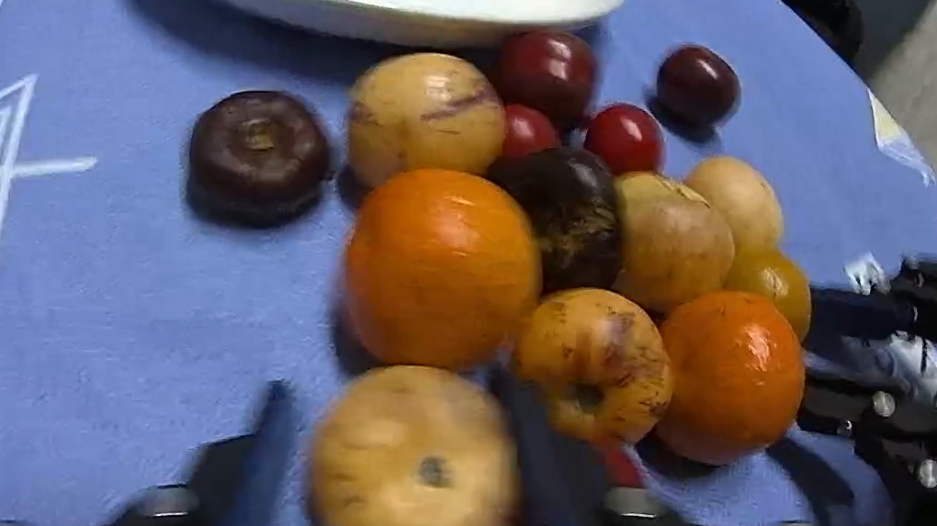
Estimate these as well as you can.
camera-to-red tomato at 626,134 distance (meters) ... 0.18
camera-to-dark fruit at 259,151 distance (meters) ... 0.15
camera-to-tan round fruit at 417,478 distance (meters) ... 0.09
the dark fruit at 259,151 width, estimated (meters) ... 0.04
